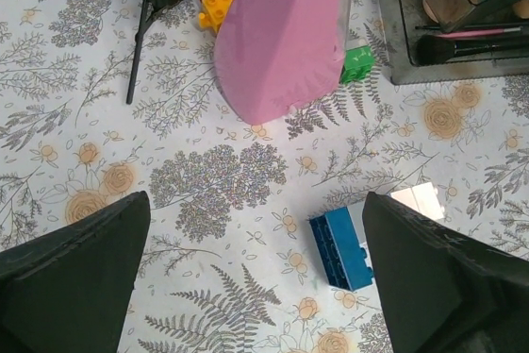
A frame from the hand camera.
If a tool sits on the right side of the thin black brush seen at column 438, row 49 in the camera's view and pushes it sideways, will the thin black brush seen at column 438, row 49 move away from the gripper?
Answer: no
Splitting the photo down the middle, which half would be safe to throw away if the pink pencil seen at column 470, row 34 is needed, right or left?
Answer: left
